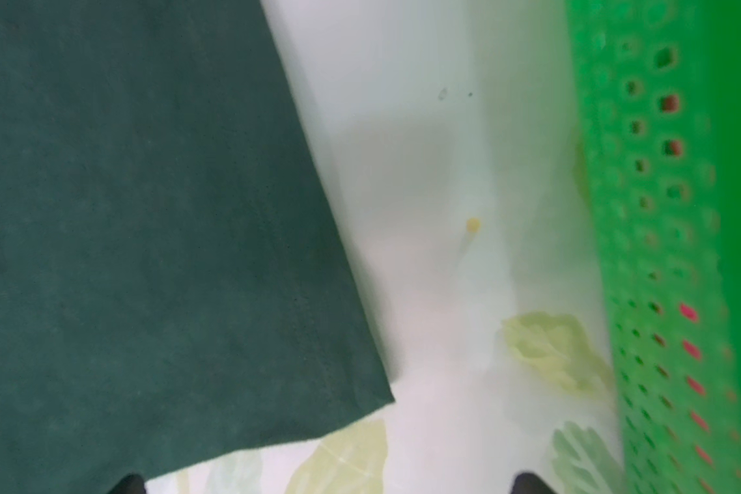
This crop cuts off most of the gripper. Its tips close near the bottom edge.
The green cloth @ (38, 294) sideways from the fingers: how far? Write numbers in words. left by nine centimetres
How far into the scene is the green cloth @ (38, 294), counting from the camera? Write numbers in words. fourteen centimetres
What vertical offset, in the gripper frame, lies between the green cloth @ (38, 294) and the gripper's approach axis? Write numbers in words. up by one centimetre
